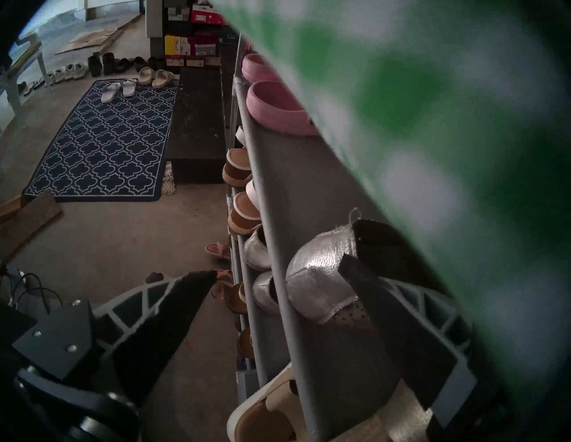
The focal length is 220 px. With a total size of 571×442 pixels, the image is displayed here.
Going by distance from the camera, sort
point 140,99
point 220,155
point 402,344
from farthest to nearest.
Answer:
1. point 140,99
2. point 220,155
3. point 402,344

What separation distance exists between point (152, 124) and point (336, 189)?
1404 millimetres

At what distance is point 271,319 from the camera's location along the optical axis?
1.070 ft

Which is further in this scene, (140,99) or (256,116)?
(140,99)

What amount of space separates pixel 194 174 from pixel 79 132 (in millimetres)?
838

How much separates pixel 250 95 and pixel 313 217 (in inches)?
8.03

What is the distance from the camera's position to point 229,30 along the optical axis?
1.490 m

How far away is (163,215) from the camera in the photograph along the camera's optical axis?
3.112 feet

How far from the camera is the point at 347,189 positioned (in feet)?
0.916

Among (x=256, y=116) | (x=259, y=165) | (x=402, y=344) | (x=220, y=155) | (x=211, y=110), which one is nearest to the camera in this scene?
(x=402, y=344)

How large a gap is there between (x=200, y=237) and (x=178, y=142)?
0.468m

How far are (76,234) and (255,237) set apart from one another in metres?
0.959

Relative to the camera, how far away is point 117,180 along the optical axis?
97.4 centimetres

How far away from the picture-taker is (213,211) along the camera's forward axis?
1.022m

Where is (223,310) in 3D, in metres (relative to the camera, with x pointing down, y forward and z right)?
(0.354, 0.793, -0.224)

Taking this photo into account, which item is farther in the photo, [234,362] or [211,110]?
[211,110]

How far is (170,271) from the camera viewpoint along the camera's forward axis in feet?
2.709

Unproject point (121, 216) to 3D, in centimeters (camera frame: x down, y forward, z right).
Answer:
(0.1, 89.1, -71.2)

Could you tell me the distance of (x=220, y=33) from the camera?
149.6 centimetres

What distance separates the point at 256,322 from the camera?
316 millimetres

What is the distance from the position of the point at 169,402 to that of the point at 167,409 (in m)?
0.027

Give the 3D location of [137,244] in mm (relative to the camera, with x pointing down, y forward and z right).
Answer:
(117, 847, -599)

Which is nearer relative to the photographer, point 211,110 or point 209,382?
point 209,382
